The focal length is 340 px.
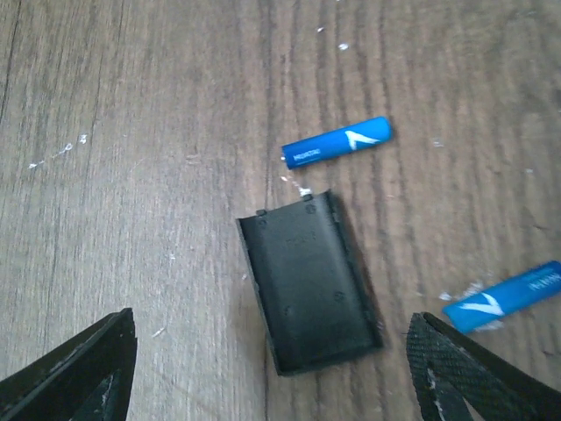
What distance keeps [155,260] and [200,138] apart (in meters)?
0.057

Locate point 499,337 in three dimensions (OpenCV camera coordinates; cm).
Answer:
(8.0, 4.6, 12.3)

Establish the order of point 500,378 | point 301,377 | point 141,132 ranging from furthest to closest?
point 141,132
point 301,377
point 500,378

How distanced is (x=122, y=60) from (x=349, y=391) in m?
0.180

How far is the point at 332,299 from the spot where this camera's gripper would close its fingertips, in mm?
41

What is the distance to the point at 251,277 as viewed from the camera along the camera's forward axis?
134 mm

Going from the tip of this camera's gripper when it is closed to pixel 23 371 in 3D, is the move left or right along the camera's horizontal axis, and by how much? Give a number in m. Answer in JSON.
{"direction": "left", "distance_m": 0.048}

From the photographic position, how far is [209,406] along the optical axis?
13.2 centimetres

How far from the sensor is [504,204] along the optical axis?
131mm

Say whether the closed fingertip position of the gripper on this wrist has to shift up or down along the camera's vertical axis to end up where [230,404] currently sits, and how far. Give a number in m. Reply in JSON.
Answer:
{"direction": "down", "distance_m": 0.041}

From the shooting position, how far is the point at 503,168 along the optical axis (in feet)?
0.437

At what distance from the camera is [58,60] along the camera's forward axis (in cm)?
17.3

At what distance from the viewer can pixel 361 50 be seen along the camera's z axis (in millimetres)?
151

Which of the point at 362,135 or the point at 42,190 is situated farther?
the point at 42,190

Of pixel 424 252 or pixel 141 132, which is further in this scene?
pixel 141 132

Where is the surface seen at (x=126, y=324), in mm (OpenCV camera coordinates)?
(-37, 28, 83)

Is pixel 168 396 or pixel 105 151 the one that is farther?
pixel 105 151

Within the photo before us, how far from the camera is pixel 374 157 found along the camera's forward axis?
0.141 m

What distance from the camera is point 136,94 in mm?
163

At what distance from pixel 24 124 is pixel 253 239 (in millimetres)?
132

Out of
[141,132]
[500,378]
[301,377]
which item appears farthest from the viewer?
[141,132]

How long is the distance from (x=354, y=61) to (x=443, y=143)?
0.052 m

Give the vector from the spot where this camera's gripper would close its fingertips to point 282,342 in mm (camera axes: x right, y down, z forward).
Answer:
(0, 16, 36)

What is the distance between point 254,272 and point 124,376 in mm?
63

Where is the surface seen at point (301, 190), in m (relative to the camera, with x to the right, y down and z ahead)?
(0.010, -0.008, 0.143)

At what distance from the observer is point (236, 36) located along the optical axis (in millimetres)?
161

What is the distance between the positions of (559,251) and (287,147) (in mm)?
109
